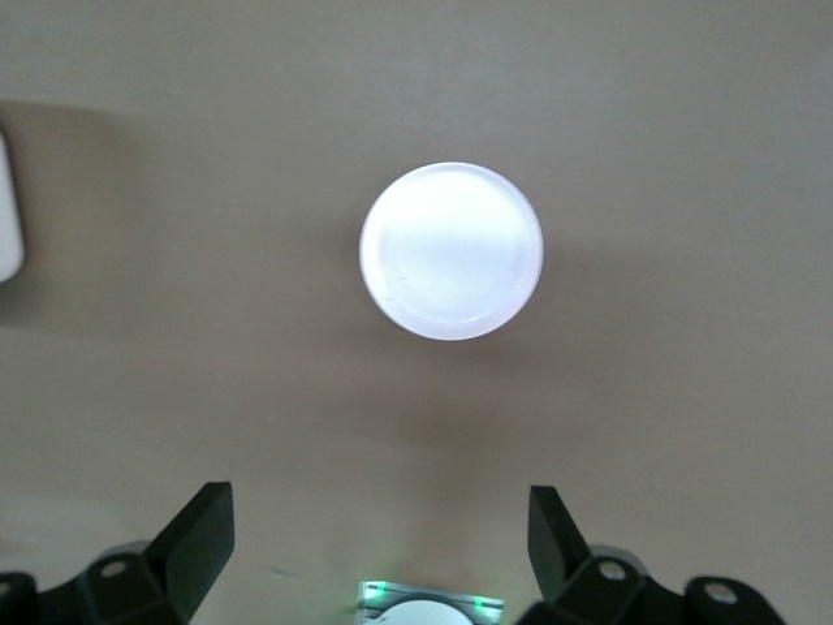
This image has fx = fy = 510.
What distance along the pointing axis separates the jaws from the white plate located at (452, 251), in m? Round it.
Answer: The white plate located at (452, 251) is 0.38 meters ahead.
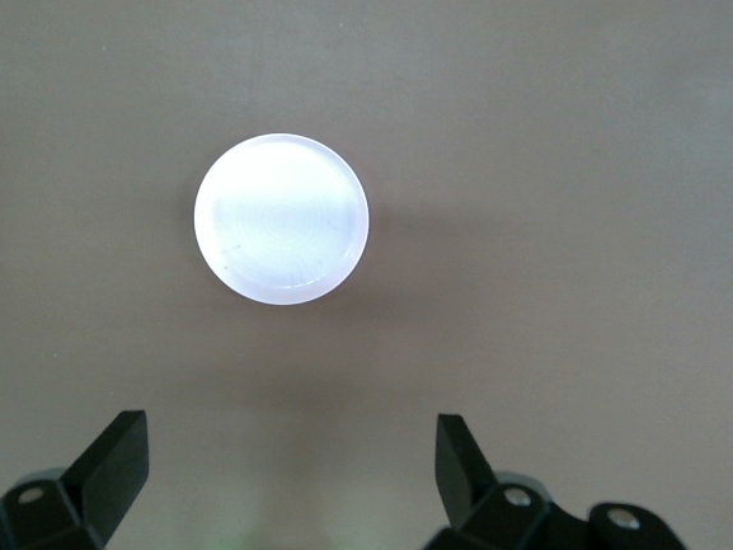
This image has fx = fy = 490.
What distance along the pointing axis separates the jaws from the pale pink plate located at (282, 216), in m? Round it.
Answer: The pale pink plate located at (282, 216) is 0.38 meters ahead.
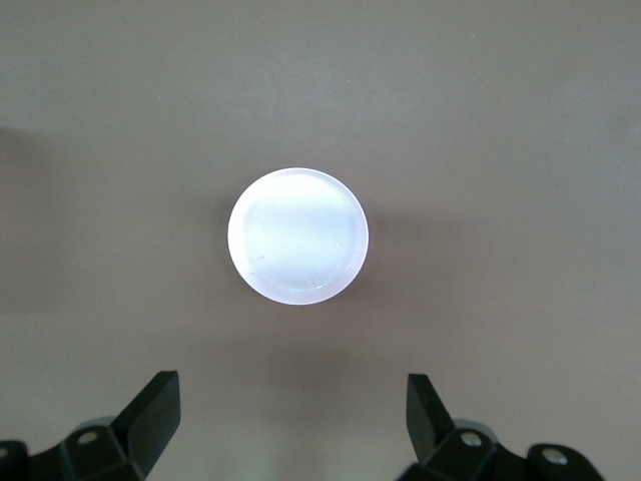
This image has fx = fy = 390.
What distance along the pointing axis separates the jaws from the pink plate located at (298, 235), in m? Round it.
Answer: The pink plate located at (298, 235) is 0.37 meters ahead.
